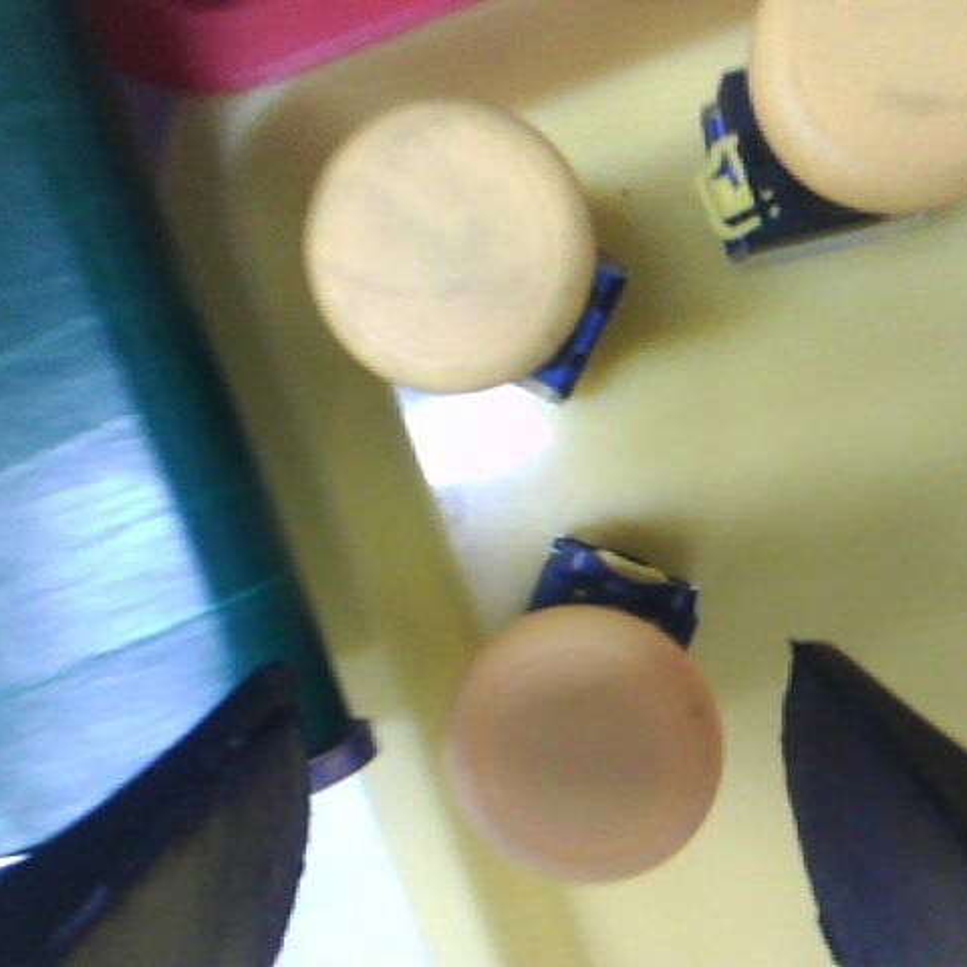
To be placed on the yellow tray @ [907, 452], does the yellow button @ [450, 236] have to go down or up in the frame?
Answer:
down
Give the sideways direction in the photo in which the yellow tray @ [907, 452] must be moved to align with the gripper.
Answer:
left
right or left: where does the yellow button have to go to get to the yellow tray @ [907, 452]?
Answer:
right
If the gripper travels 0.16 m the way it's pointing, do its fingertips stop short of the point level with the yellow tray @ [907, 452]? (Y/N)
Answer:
N
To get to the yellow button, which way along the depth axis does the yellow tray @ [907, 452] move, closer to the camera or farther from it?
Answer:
closer
